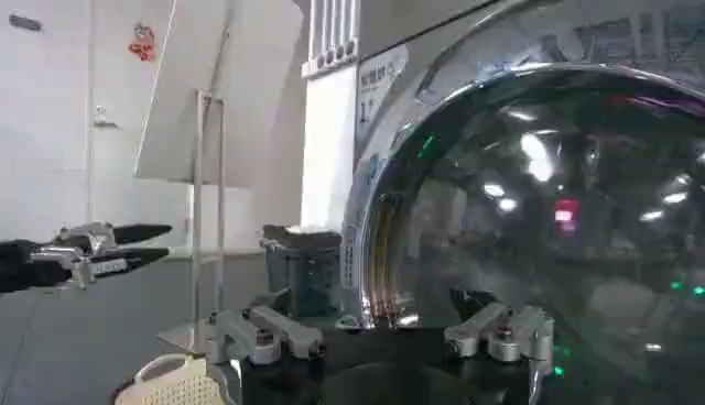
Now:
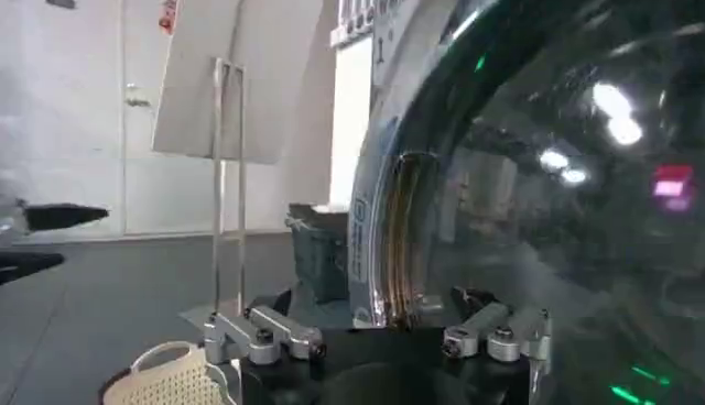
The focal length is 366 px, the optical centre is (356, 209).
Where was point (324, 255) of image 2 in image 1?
[299, 273]
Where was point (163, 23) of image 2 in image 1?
[133, 47]
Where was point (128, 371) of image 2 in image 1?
[132, 381]
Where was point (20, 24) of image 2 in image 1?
out of view
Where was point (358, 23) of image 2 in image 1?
[328, 59]
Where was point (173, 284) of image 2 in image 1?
[147, 305]
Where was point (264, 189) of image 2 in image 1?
[234, 210]
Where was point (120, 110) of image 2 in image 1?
[86, 131]
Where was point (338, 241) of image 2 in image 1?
[311, 260]
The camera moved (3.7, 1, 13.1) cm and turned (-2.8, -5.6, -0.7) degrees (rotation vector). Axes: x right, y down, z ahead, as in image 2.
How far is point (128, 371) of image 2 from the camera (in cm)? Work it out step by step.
Same point in image 1: (132, 381)
Lens distortion: small
Corrected for the turn = (132, 381) rotated by (2.8, 5.6, 0.7) degrees = (181, 349)
Disparity in x = 181 - 128 = 53 px
Pixels from centre = 181 - 356 = -175 px
Depth = (focal length * move right - pixels from centre * move ahead) / disparity = (366 * 3.7 - (-175) * 13.1) / 53 = (1354.2 - (-2292.5)) / 53 = 3646.7 / 53 = 68.8 cm
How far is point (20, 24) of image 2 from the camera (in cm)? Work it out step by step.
Same point in image 1: out of view, so can't triangulate
Depth ~ 247.4 cm
